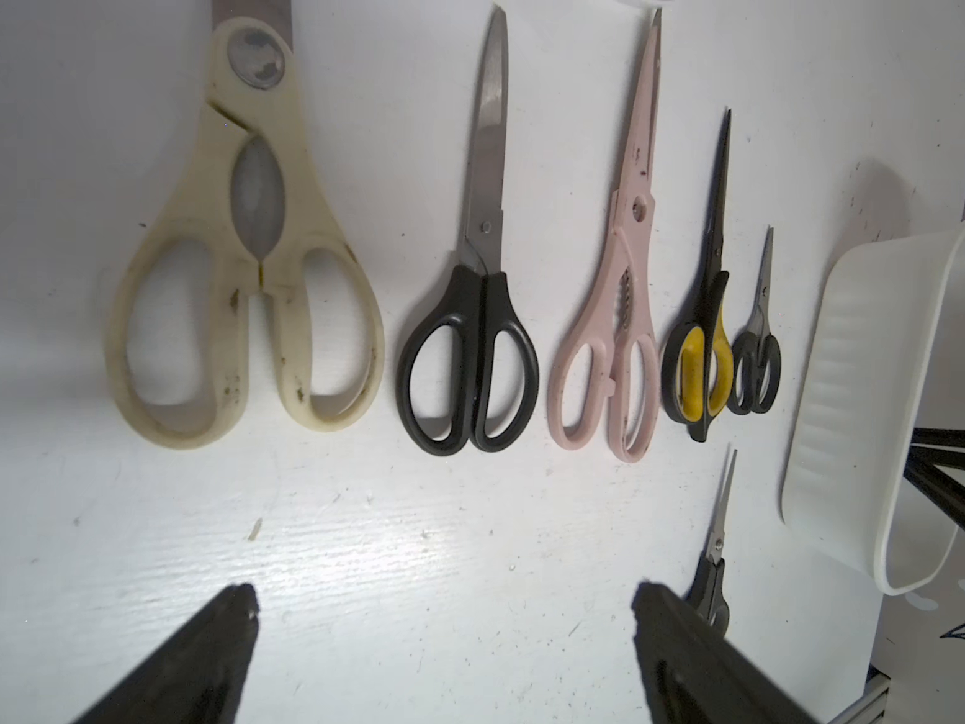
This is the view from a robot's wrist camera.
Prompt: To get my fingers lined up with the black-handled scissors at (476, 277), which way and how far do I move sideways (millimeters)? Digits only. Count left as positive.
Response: -12

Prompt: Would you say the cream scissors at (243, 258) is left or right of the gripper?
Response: left

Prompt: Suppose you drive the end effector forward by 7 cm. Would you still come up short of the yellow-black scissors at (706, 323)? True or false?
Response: true

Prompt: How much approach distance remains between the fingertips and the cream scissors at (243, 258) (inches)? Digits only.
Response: 2.6

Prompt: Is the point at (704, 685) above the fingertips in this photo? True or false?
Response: false

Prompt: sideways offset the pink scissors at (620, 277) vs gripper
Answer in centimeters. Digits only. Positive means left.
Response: -9.0

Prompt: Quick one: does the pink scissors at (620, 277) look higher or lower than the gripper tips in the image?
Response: higher

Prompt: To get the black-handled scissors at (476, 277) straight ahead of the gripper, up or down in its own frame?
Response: up

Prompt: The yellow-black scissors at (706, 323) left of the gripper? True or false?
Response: false

